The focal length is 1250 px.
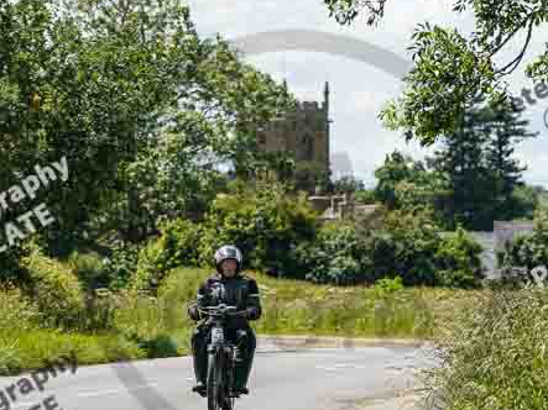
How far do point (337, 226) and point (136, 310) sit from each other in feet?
67.5

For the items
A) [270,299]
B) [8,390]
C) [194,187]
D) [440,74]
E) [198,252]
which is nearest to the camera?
[440,74]

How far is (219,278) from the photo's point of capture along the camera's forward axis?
14.8 metres

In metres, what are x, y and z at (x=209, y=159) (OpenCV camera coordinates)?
(-3.28, -2.30, 63.98)

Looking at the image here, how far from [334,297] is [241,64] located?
1123 inches

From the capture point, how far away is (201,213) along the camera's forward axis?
62.6 metres

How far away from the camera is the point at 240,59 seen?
6932 cm

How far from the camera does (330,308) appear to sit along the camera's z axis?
132ft

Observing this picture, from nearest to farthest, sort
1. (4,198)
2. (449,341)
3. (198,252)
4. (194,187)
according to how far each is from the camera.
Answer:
(449,341) < (4,198) < (198,252) < (194,187)

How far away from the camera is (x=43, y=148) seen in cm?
2766

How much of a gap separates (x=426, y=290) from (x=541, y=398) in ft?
123

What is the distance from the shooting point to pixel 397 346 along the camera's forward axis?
35.1 metres

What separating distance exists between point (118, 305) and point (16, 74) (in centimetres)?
790

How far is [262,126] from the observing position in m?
70.0

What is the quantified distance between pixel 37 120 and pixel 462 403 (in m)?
18.7

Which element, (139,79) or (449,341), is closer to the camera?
(449,341)

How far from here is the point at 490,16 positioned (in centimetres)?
1472

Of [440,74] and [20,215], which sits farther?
[20,215]

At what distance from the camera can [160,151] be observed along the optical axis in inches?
2388

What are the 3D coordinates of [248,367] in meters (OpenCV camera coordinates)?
(-0.31, 1.93, 14.85)

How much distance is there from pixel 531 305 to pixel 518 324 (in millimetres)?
208

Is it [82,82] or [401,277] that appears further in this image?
[401,277]

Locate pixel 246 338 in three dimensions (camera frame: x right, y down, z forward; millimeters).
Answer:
(-322, 1589, 14787)
